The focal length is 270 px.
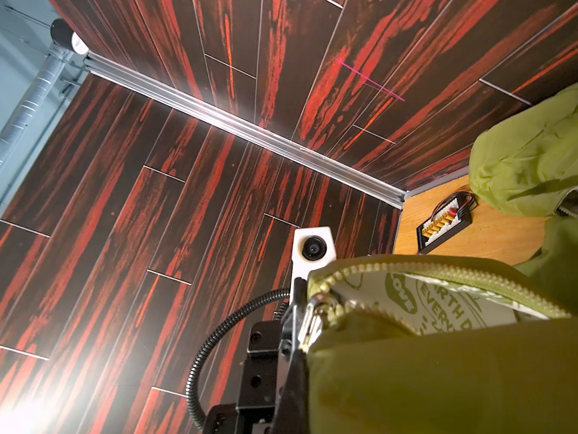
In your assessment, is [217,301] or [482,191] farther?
[217,301]

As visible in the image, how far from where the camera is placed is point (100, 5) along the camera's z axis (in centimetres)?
53.1

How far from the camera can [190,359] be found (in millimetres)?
689

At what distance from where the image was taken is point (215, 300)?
0.72 m

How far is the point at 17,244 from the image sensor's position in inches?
26.14

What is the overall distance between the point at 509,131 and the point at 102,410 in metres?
0.95

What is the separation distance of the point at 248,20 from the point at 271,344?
0.45 m

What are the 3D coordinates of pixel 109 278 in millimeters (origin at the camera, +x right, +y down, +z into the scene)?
(-430, 138, 685)

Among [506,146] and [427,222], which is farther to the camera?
[427,222]

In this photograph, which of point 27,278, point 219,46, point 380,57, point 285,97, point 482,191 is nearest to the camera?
point 380,57

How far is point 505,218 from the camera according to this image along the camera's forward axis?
43.2cm

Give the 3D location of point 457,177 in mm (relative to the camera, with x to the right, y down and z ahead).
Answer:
(395, -87, 601)

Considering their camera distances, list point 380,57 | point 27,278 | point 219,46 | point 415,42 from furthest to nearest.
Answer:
point 27,278 > point 219,46 > point 380,57 > point 415,42

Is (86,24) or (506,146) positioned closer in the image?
(506,146)

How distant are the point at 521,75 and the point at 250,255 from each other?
2.140 feet

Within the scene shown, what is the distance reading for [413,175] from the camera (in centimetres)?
71.6

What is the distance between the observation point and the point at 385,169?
2.425 ft

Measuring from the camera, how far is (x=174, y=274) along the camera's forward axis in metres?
0.71

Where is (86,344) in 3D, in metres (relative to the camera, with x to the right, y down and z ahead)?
(-0.460, 0.271, 0.657)

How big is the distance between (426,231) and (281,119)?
0.43 m

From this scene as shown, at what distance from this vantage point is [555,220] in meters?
0.29

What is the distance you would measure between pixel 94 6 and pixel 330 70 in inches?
18.95

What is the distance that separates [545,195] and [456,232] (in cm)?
23.5
